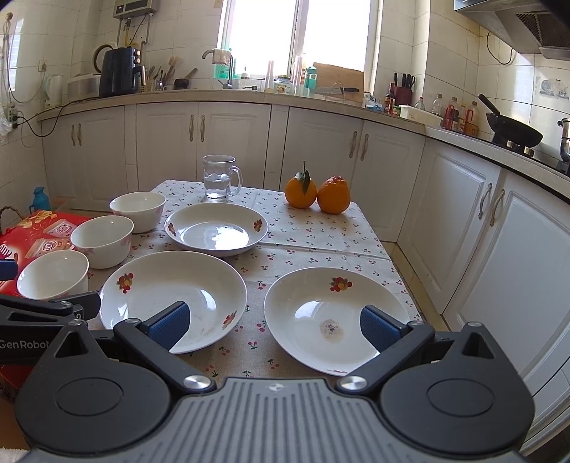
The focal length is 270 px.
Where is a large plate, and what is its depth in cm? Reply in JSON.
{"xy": [157, 280], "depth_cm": 33.4}
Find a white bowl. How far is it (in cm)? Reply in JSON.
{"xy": [103, 232], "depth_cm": 37.8}
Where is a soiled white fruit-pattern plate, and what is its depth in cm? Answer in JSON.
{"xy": [214, 229], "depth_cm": 49.1}
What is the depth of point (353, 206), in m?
0.699
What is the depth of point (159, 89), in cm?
133.1
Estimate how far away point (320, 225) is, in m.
0.575
